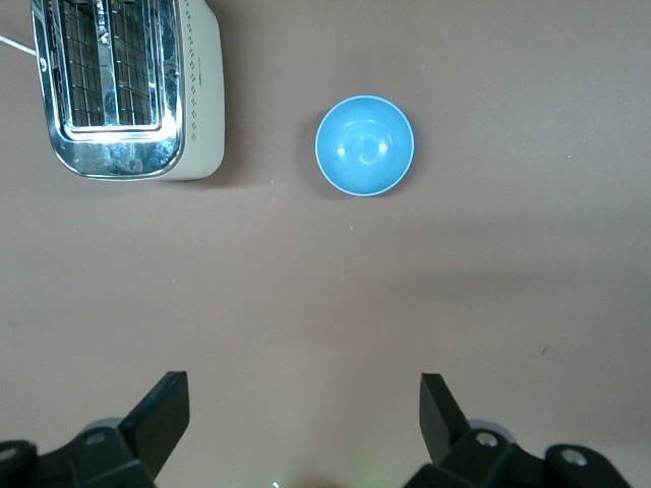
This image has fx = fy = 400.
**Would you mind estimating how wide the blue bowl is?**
13.9cm

